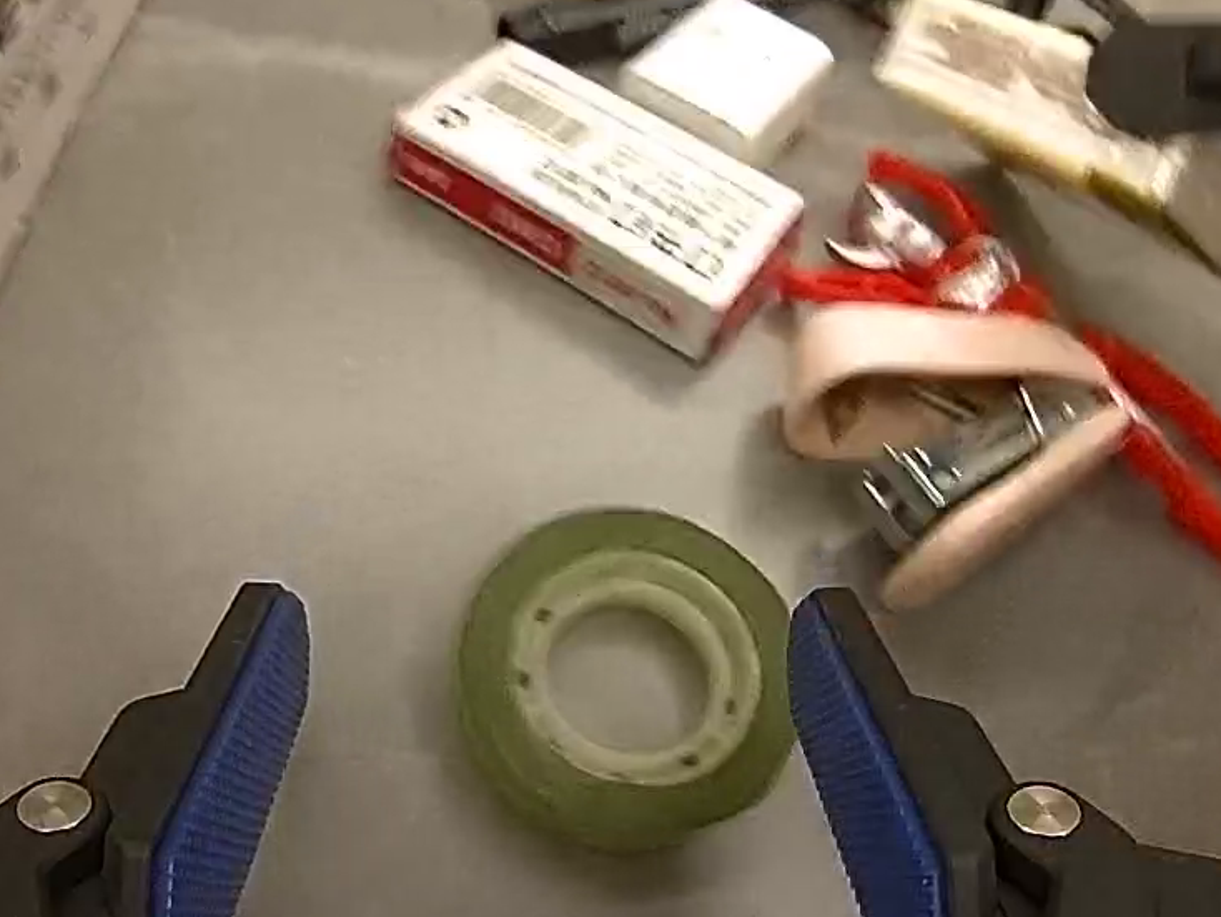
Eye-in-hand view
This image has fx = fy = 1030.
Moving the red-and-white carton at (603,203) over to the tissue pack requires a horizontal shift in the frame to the right.
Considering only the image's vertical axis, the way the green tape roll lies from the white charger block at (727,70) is down.
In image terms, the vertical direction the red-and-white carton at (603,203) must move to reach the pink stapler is down.
